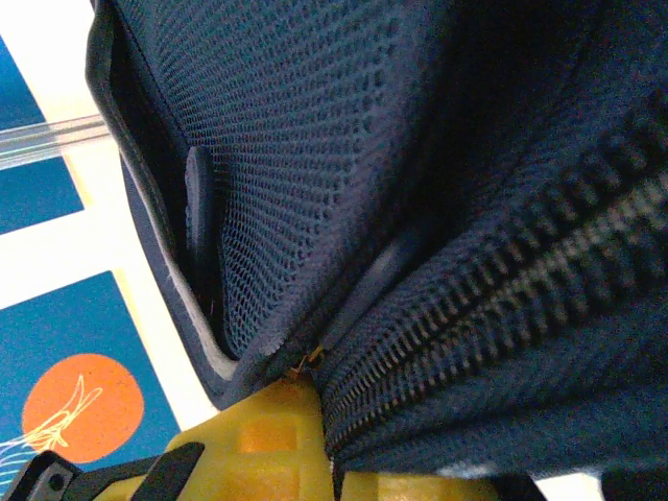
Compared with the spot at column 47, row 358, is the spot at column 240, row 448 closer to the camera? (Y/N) Y
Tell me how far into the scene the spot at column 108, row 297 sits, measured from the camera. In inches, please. Roughly 26.1 inches
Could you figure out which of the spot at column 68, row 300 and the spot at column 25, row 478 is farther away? The spot at column 68, row 300
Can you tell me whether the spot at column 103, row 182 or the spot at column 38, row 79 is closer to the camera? The spot at column 38, row 79
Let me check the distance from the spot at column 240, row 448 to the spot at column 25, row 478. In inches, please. Roughly 5.6 inches
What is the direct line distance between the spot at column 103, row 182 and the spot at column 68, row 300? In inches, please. Roughly 7.9 inches
